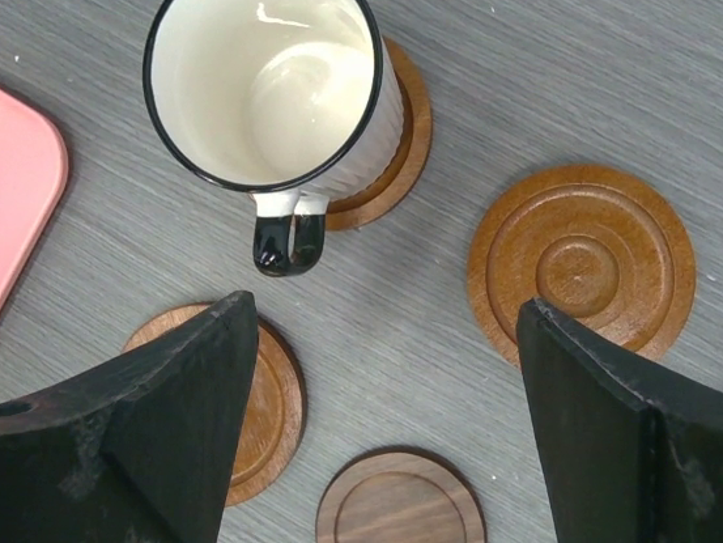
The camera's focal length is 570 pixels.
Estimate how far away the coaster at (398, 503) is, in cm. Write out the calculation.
True span ≈ 8.0 cm
Opposite edges: (322, 499), (475, 499)
Span in the image = 475 - 322 = 153 px
Depth = focal length × true span / span in the image = 570 × 8.0 / 153 = 29.8 cm
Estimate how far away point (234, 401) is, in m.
0.13
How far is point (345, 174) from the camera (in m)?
0.22
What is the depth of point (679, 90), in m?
0.28
